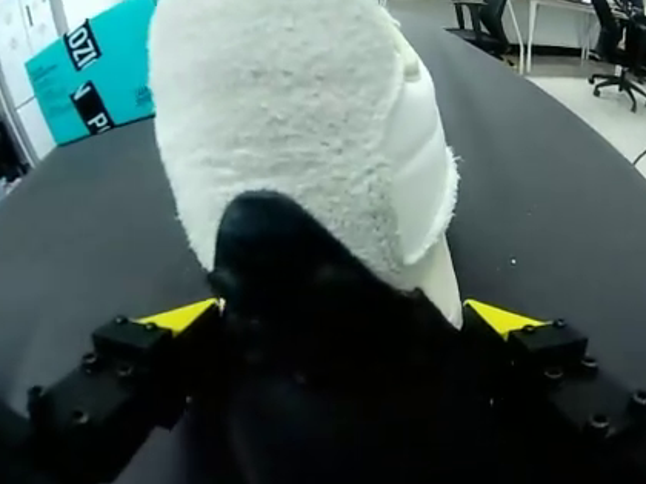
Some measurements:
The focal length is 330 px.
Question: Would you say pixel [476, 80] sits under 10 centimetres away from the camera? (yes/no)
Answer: No.

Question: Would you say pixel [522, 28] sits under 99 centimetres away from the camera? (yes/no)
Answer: No.

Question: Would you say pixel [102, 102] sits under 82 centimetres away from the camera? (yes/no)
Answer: Yes.

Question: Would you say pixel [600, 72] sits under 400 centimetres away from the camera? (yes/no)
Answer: Yes.

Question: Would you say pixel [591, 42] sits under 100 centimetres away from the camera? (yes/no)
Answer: No.

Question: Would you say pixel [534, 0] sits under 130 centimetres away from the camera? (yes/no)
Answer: No.

